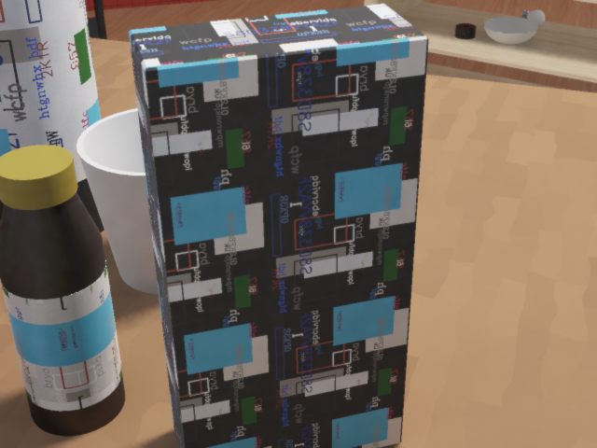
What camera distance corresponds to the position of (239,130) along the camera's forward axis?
0.284 m

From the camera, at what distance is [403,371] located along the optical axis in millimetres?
360

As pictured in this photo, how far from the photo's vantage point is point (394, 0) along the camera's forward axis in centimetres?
200.6

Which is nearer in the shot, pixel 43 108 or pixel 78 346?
pixel 78 346

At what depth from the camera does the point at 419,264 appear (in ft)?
1.645

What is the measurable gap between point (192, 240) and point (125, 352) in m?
0.157

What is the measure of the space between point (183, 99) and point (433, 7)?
193.5 centimetres

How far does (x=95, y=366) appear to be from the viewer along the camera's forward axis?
37.5 cm

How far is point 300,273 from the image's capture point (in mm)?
320

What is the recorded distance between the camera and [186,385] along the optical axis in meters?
0.331

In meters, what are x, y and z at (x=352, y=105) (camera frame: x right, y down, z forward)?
(0.018, -0.039, 0.292)

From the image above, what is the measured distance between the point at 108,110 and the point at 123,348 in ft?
0.991

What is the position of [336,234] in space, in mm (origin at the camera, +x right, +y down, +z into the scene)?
(14, 4, 316)

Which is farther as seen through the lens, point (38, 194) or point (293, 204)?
point (38, 194)

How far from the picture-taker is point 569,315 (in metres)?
0.459

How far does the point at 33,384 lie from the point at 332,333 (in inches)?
5.31

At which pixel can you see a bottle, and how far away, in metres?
[58, 294], 0.350 metres

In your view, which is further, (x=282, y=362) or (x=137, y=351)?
(x=137, y=351)
